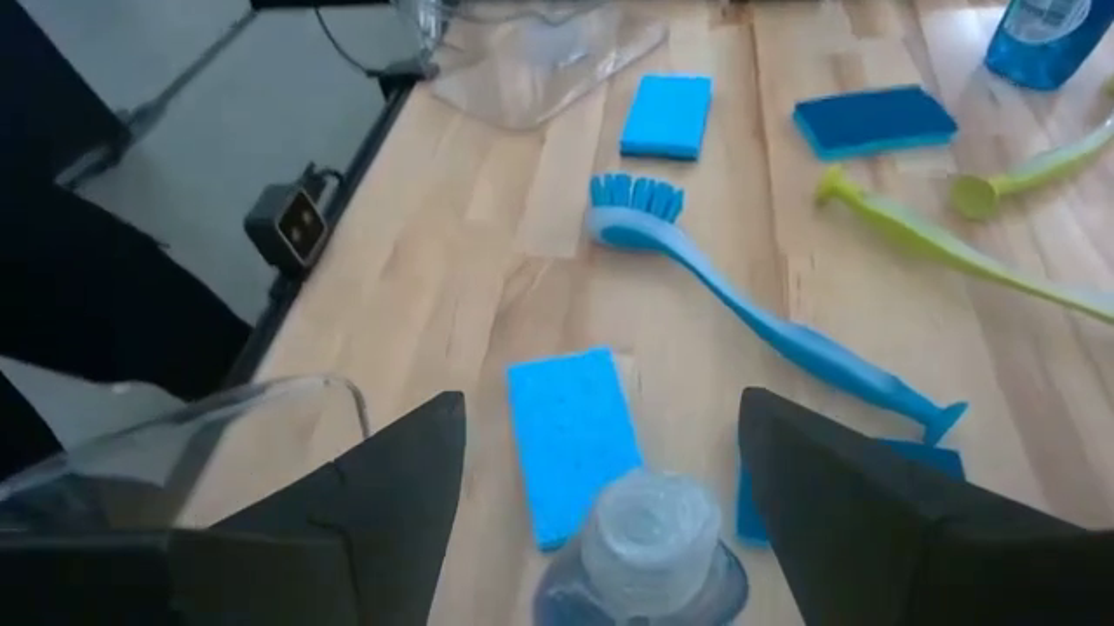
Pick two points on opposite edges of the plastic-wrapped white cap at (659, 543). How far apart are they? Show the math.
Actual size ≈ 3.2 cm
Edges: (582, 543), (718, 543)
Size in the image = 718 - 582 = 136 px
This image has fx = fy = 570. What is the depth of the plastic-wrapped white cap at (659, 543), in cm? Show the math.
Distance from the camera = focal length · actual size / size in the image = 570 · 3.2 / 136 = 13.4 cm
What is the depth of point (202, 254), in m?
1.712
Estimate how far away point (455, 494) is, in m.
0.098
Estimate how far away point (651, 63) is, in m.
0.549
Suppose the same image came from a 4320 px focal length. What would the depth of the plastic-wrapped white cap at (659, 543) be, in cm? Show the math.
Distance from the camera = focal length · actual size / size in the image = 4320 · 3.2 / 136 = 101.6 cm
